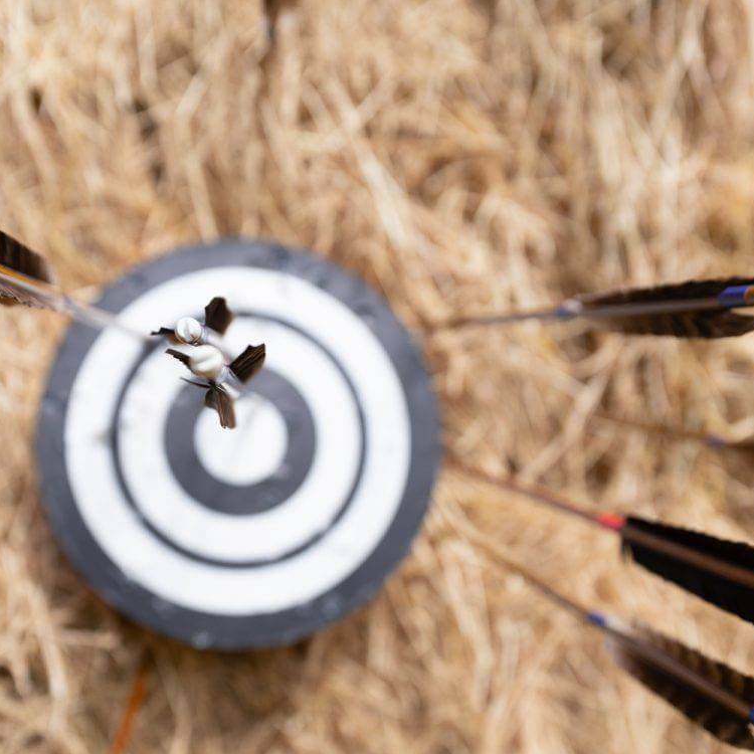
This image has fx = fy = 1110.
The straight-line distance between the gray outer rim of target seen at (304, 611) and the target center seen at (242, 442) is 116 millimeters.
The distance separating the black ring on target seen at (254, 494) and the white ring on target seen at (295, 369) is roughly 84 millimeters.
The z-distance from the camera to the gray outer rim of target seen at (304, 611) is 698 millimeters.
